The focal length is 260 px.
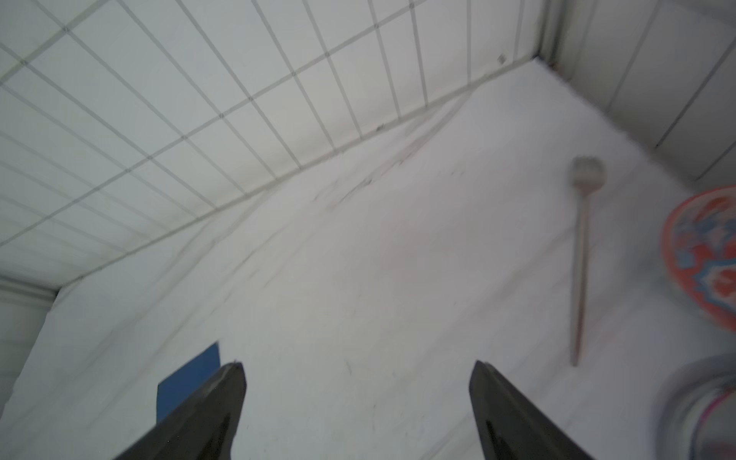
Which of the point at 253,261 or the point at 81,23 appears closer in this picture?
the point at 81,23

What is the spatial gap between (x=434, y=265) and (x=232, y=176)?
386mm

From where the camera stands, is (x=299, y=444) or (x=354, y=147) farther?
(x=354, y=147)

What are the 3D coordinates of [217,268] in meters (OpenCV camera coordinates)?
(-0.257, 0.066, 0.473)

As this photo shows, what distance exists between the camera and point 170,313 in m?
0.461

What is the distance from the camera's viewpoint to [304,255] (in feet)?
1.357

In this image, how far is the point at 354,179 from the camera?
0.457 m

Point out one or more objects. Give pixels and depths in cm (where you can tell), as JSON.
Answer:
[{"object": "red-and-blue patterned bowl", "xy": [704, 259]}, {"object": "metal spoon", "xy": [581, 259], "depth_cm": 26.7}]

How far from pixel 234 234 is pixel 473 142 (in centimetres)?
45.3

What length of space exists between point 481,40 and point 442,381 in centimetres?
45.2

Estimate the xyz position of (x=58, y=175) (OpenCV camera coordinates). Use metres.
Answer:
(-0.479, -0.081, 0.411)

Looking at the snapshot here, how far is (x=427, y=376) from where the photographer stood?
268mm

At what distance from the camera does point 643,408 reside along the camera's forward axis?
7.99 inches

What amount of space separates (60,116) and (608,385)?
0.689 m

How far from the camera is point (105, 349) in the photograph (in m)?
0.475

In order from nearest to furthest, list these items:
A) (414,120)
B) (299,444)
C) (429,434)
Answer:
(429,434) → (299,444) → (414,120)

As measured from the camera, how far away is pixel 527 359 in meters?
0.245

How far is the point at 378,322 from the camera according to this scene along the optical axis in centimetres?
31.6
